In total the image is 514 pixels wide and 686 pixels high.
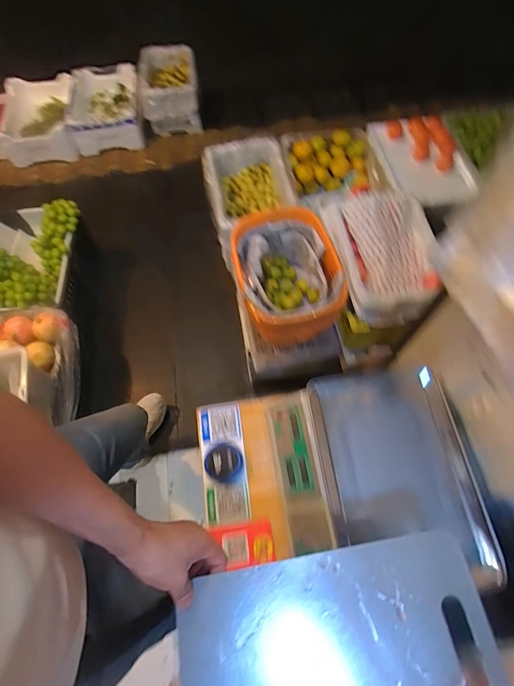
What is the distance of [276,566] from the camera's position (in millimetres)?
423

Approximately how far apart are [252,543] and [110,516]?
0.378 metres

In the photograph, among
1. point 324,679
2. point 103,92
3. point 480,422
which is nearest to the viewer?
point 324,679

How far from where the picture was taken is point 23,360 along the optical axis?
0.994m

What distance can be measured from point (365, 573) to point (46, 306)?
1292 millimetres

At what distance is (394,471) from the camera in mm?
651

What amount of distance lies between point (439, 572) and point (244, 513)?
37.2cm

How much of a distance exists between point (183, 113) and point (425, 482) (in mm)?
2187

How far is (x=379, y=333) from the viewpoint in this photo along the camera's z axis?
1020mm

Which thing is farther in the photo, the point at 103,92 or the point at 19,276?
the point at 103,92

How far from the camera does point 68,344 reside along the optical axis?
3.960ft

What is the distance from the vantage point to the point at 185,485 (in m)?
1.329

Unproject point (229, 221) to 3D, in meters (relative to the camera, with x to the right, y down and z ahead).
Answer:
(-0.094, -0.408, 1.201)

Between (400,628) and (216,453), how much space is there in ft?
1.362

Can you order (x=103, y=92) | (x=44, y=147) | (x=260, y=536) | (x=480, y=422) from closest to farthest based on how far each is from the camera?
(x=480, y=422) → (x=260, y=536) → (x=44, y=147) → (x=103, y=92)

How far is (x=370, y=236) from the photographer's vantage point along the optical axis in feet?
3.336

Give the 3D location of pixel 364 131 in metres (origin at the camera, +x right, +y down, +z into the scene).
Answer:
(0.422, -0.826, 1.386)

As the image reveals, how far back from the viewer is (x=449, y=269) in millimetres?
369

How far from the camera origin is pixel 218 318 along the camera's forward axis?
5.267ft

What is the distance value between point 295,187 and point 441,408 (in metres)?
1.063

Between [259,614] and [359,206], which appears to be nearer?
[259,614]

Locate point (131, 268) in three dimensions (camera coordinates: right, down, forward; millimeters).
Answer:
(-552, -330, 1578)

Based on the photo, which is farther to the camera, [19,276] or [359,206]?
[19,276]
